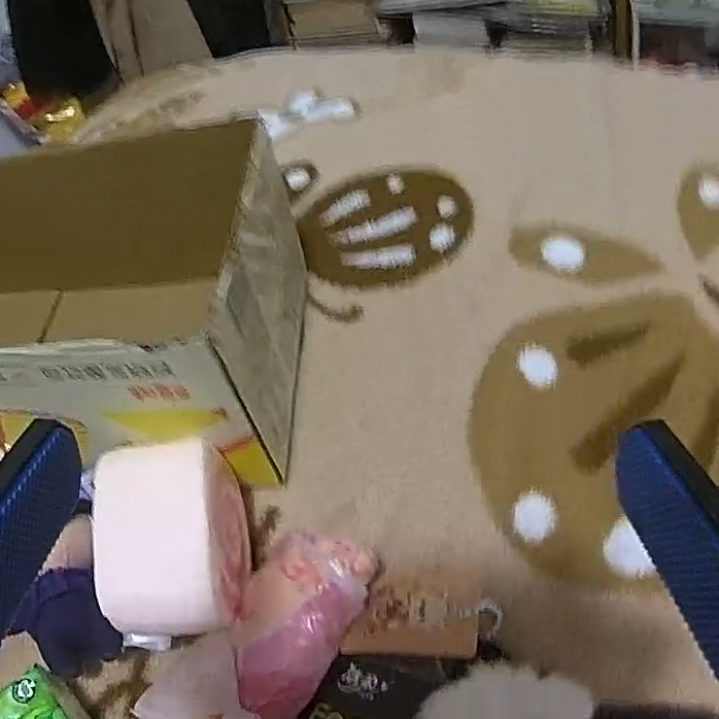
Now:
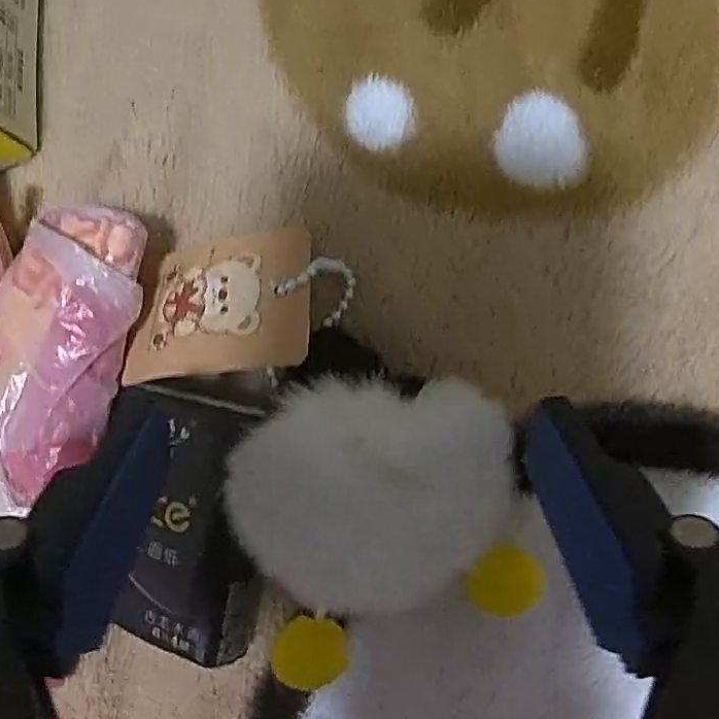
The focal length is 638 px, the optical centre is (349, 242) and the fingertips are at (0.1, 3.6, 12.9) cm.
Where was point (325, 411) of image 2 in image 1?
[493, 680]
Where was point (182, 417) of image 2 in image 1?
[384, 677]
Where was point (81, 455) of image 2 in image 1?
[306, 689]
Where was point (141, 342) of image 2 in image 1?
[359, 628]
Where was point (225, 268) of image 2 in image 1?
[424, 594]
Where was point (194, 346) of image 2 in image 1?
[397, 637]
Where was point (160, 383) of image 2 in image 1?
[370, 656]
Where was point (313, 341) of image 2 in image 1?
[479, 646]
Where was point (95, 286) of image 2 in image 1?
[343, 587]
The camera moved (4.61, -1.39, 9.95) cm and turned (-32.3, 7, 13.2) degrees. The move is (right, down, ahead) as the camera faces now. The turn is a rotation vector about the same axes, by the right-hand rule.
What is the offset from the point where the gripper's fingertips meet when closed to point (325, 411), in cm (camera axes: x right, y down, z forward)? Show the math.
Same point in image 1: (493, 680)
Lens distortion: too large to triangulate
Depth by eye: about 12.0 cm
Right of the camera = (x - centre x) * depth / focal length = (325 - 349) * 12.0 / 638 = -0.5 cm
Down from the camera = (y - centre y) * depth / focal length = (411 - 242) * 12.0 / 638 = 3.2 cm
Offset = (right, down, depth) - fingertips = (-0.5, 3.2, 12.0) - (0.1, 3.6, 12.9) = (-0.6, -0.4, -0.9) cm
Would the fingertips close on that exact spot? yes
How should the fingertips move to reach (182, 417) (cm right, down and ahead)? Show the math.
Same point in image 1: (384, 677)
Lens distortion: too large to triangulate
Depth by eye: about 14.2 cm
Right of the camera: about -3.9 cm
Down from the camera: about 4.1 cm
Offset = (right, down, depth) - fingertips = (-3.9, 4.1, 14.2) - (0.1, 3.6, 12.9) = (-4.0, 0.5, 1.3) cm
Would the fingertips close on that exact spot? maybe
